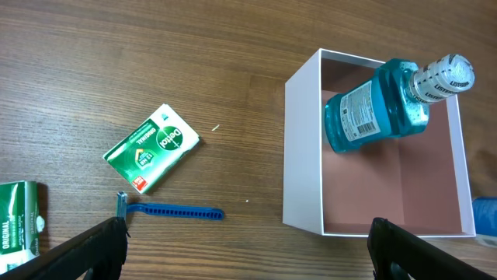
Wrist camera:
Query: From this photo, how wide is the green soap carton at [149, 152], in meters? Leave out the unit.
Result: 0.054
Query: Length of the green soap carton at [149, 152] (longest side), in meters? Leave out the unit.
Result: 0.084
Query: Now find how far the green soap carton at [149, 152] is from the blue mouthwash bottle at [375, 113]. Answer in meters. Leave out the unit.
Result: 0.240
